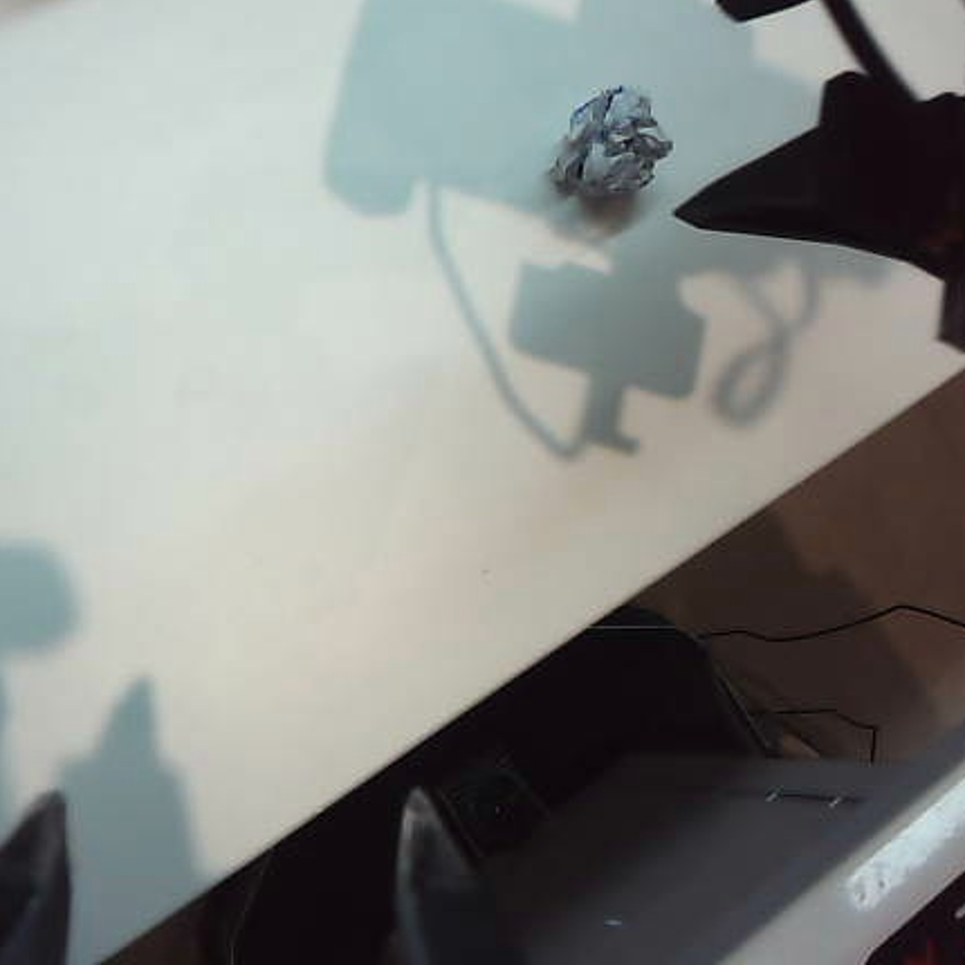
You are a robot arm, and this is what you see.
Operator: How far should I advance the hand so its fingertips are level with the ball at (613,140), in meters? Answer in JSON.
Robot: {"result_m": 0.269}
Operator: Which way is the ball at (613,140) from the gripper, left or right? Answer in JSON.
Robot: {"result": "right"}
